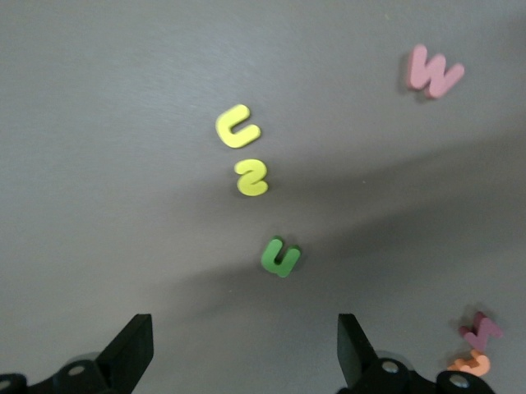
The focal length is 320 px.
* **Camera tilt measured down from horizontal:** 79 deg
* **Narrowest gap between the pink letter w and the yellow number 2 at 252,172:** 4.1 inches
